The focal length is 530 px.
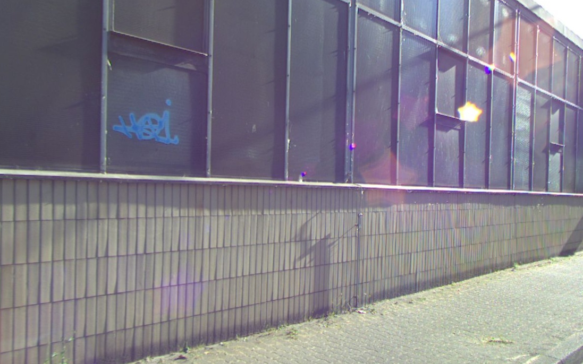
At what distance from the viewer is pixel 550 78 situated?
36.7ft

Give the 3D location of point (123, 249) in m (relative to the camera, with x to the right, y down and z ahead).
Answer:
(-1.20, 0.46, 3.65)

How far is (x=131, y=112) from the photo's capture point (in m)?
3.83

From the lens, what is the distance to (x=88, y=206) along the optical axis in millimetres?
3460

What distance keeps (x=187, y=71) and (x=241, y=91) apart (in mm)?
572

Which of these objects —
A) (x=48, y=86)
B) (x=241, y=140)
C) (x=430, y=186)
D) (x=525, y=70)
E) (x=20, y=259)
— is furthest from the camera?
(x=525, y=70)

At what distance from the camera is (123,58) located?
12.5 feet

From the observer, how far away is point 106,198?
3555 millimetres

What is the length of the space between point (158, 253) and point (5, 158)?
125 centimetres

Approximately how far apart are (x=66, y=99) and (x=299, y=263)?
2.65m

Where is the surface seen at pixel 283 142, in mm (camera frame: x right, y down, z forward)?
(-89, -366, 5138)

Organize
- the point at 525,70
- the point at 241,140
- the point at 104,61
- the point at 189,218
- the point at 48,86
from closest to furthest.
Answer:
the point at 48,86 → the point at 104,61 → the point at 189,218 → the point at 241,140 → the point at 525,70

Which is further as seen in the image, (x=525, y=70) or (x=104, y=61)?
(x=525, y=70)

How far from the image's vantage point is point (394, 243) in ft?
21.1

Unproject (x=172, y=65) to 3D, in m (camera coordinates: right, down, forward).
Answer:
(-0.95, -0.89, 4.13)

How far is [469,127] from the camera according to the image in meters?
8.32

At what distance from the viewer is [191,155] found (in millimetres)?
4277

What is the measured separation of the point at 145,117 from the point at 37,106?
81cm

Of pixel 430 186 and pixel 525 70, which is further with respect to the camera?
pixel 525 70

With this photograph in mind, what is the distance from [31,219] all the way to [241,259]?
186 cm

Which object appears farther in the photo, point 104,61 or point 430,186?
point 430,186

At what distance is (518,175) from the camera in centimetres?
992

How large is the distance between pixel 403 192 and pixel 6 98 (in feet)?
15.3
